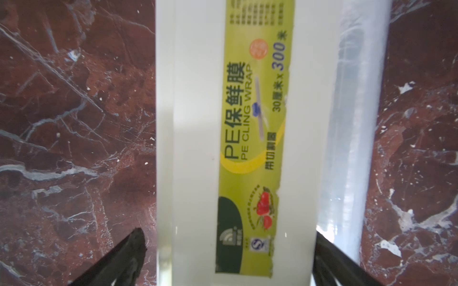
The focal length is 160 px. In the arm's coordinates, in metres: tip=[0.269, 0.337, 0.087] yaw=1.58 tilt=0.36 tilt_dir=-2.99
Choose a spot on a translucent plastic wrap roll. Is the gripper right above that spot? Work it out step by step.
Translucent plastic wrap roll: pixel (365, 14)
Spot straight below the gripper: (232, 236)
Error right in the image ≈ 0.122 m
Error up in the image ≈ 0.159 m
Image right, in the arm's axes = (cos(yaw), sin(yaw)) = (cos(1.58), sin(1.58)) = (-0.009, 1.000)
Image up, in the arm's axes = (-sin(yaw), cos(yaw)) = (-1.000, -0.009)
Move = error right · image right + error up · image up = 0.122 · (-0.009, 1.000) + 0.159 · (-1.000, -0.009) = (-0.160, 0.121) m
Goal = tip + move = (0.269, 0.337) + (-0.160, 0.121) = (0.109, 0.458) m
Length of the move = √((-0.160)² + 0.121²) = 0.201 m
Lined up (within 0.02 m)? 0.201 ≥ 0.02, so no
